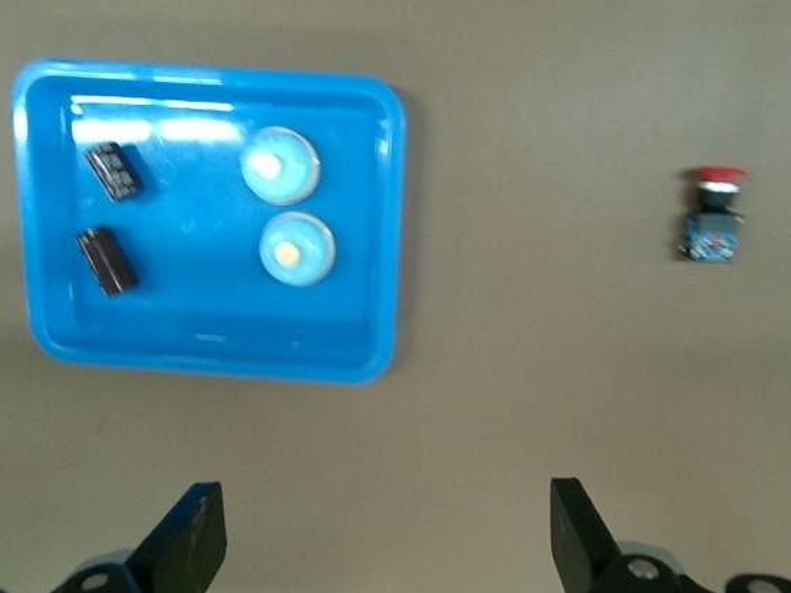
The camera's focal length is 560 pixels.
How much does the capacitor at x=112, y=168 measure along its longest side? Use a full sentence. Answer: The maximum extent of the capacitor at x=112, y=168 is roughly 48 millimetres.
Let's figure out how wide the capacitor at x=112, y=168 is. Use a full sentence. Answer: A grasp on the capacitor at x=112, y=168 requires a jaw opening of about 29 millimetres.
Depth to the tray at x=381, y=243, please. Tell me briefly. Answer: The camera depth at the tray at x=381, y=243 is 474 millimetres.
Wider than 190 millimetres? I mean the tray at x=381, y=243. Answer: yes
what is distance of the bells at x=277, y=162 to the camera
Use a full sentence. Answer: In camera coordinates, the bells at x=277, y=162 have a depth of 449 millimetres.
